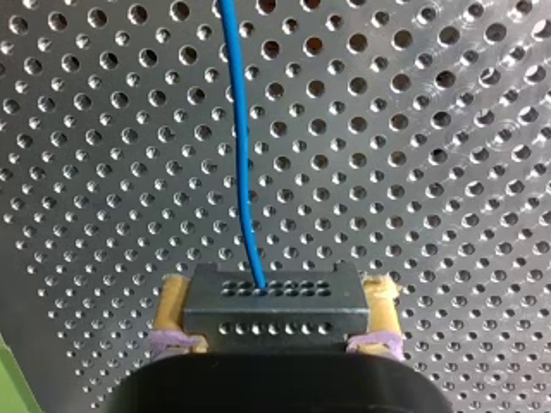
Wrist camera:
How far does the camera sit from the dark connector block at <283, 324>? Roughly is fine.
11 cm.
From where the camera stands, is the spot at <43, 28> or the spot at <333, 229> closer?
The spot at <43, 28>.
Guess how far the spot at <484, 355> is from the lens. Roughly is fine.
34 cm.
Work out how far the spot at <35, 138> is from the camera's viewpoint. Roughly is fine.
28 cm.
What is the depth value of the spot at <496, 250>? Roughly is fine.
30 cm.
Distance from camera to the spot at <191, 164>: does it exceed 20 cm? Reply YES or NO.
YES.
